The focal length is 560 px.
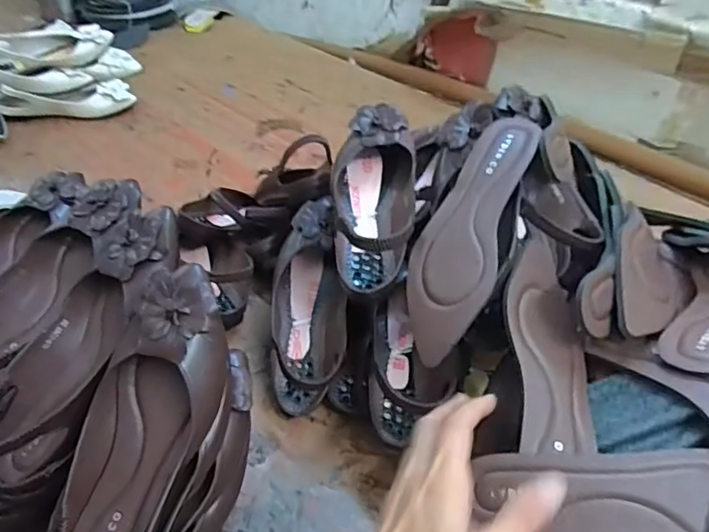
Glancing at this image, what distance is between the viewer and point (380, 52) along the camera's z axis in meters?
1.487

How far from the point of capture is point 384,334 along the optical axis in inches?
24.77

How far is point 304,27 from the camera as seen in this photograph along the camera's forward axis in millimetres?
1698

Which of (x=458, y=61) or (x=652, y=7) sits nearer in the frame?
(x=652, y=7)

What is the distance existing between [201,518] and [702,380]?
1.298 ft

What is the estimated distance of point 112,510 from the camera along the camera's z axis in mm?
390

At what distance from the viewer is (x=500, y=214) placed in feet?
1.773

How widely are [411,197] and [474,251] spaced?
10.6 cm

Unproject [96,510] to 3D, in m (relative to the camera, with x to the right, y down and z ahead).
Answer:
(-0.193, 0.183, 0.391)

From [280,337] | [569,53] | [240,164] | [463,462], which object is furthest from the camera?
[569,53]

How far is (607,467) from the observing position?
0.437 meters

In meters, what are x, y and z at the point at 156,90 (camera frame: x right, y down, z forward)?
(-0.472, -0.416, 1.284)

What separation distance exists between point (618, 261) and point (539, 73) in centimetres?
88.6

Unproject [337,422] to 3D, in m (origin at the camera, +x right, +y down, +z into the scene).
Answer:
(-0.022, 0.174, 0.626)

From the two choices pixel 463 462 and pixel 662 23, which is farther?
pixel 662 23

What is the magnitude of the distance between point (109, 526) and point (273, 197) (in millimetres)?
539

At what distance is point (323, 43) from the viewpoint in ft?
5.444

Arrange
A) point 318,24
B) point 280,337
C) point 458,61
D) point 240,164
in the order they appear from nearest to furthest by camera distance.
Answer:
point 280,337, point 240,164, point 458,61, point 318,24

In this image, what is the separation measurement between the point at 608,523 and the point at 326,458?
26.5cm

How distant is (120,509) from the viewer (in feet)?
1.281

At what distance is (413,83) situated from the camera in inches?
58.04

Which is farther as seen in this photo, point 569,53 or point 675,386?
point 569,53

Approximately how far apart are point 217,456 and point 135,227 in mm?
200
